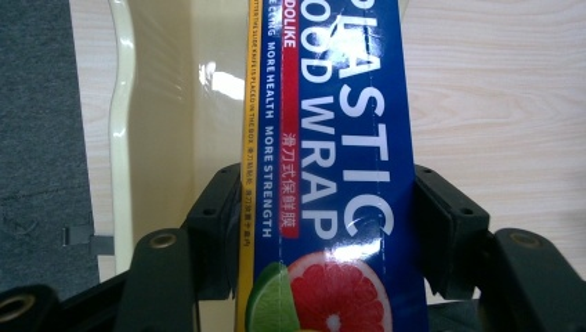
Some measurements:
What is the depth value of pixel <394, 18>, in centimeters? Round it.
~11cm
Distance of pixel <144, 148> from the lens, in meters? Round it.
~0.18m
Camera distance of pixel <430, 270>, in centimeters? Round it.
~8cm
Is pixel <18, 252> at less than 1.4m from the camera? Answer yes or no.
yes
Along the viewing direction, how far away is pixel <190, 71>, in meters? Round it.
~0.30m
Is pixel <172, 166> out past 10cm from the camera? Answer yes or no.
yes
